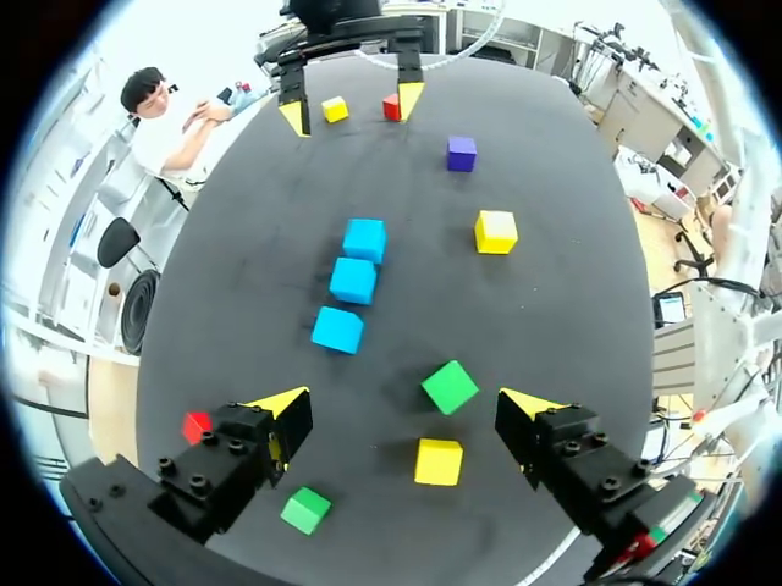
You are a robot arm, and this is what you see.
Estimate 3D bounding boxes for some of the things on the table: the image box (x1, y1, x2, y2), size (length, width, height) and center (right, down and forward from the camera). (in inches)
1. yellow cube: [414, 438, 463, 486], [1.3, 1.3, 1.2], [1.4, 5.1, 6.6] in
2. blue cube: [312, 306, 364, 354], [1.3, 1.2, 1.2], [-1.7, 1.3, 8.2] in
3. blue cube: [330, 258, 376, 305], [1.3, 1.3, 1.1], [-1.2, -0.3, 8.7] in
4. yellow cube: [474, 210, 518, 254], [1.4, 1.2, 1.2], [3.8, -2.2, 8.8] in
5. blue cube: [343, 219, 386, 265], [1.3, 1.3, 1.2], [-0.9, -1.7, 9.2] in

